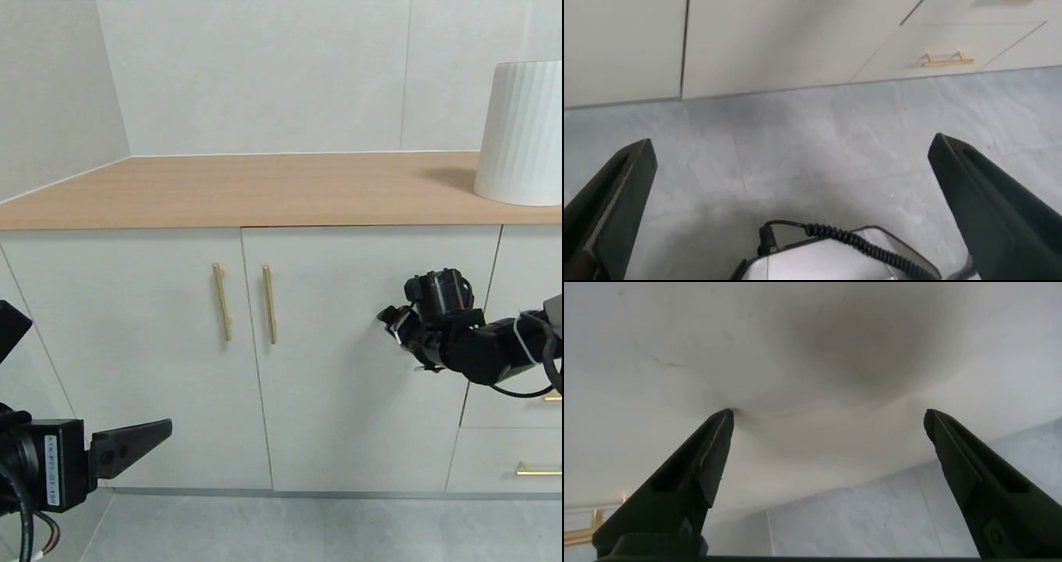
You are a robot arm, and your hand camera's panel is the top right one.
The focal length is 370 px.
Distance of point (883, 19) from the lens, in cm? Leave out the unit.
69
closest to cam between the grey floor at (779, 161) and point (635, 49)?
point (635, 49)
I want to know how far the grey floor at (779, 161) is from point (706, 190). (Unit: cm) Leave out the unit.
19
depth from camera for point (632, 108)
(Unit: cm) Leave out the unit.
79
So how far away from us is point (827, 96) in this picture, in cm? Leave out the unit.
99
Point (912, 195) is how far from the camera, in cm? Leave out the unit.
97
